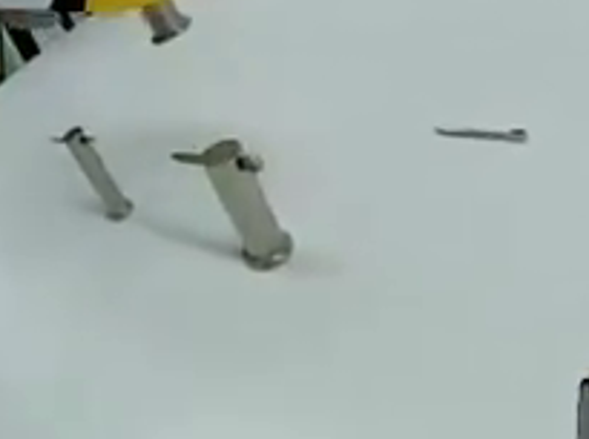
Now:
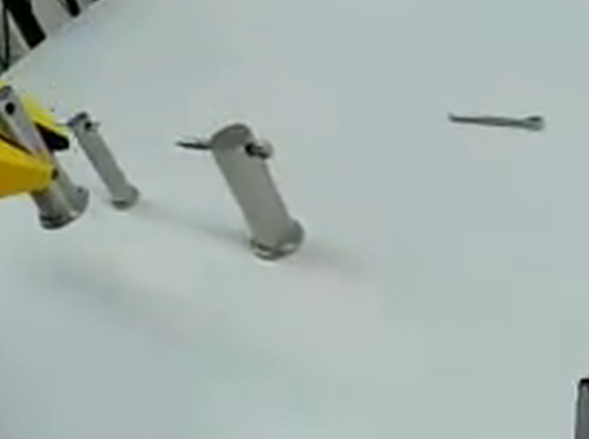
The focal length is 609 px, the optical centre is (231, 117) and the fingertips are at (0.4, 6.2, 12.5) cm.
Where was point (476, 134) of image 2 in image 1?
[462, 147]
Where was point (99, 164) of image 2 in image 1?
[93, 178]
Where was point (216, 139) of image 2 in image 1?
[209, 153]
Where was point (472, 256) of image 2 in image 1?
[458, 265]
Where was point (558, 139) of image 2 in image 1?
[544, 150]
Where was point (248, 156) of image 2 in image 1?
[239, 169]
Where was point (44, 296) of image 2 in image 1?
[40, 305]
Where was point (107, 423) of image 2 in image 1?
[101, 426]
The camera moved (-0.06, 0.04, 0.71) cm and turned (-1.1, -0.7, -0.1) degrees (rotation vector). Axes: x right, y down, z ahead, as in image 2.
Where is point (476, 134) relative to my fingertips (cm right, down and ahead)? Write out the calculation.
In image 1: (462, 147)
Lens distortion: too large to triangulate
Estimated depth ≈ 29.9 cm
Right of the camera ≈ 12.7 cm
Down from the camera ≈ 0.9 cm
From the fingertips = (right, down, depth) - fingertips = (12.7, 0.9, 29.9) - (0.4, 6.2, 12.5) = (12.3, -5.3, 17.4) cm
Between the fingers? no
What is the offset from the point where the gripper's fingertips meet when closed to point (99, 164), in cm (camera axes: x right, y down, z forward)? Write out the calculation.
In image 1: (93, 178)
Lens distortion: small
Without the rotation = (93, 178) rotated by (1.1, 0.7, 0.1) degrees = (101, 166)
Parallax in x = 101 - 99 = 2 px, too small to triangulate
Estimated depth ≈ 34.9 cm
Right of the camera ≈ -7.7 cm
Down from the camera ≈ 2.8 cm
From the fingertips = (right, down, depth) - fingertips = (-7.7, 2.8, 34.9) - (0.4, 6.2, 12.5) = (-8.1, -3.4, 22.4) cm
Between the fingers? no
